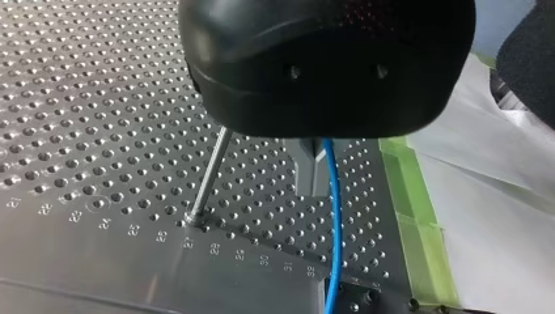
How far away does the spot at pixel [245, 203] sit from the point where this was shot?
0.342 m
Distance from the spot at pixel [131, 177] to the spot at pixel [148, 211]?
0.035 m
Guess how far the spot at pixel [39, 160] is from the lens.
0.299 m
